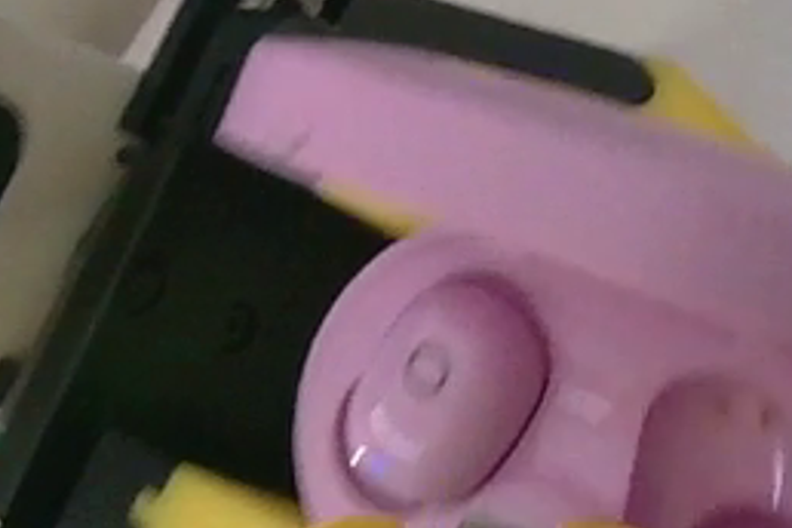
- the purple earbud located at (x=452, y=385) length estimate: 2.3 centimetres
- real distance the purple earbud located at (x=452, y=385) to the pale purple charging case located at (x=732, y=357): 2.4 centimetres
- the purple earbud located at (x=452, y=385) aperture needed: 1.5 centimetres
